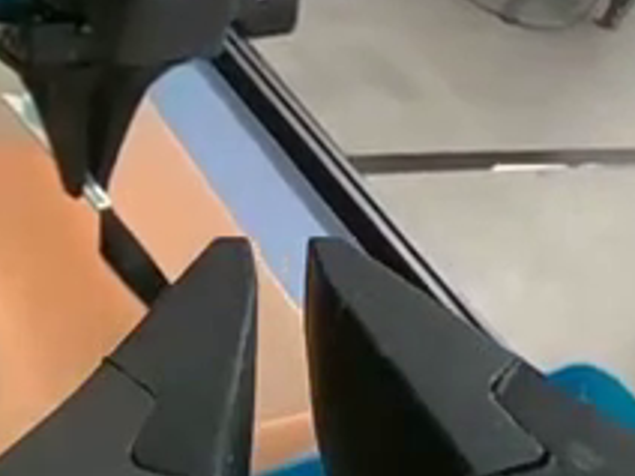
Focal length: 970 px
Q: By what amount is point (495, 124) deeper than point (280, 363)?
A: about 7.7ft
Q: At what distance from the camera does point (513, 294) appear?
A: about 7.1ft
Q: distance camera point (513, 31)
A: about 11.0ft
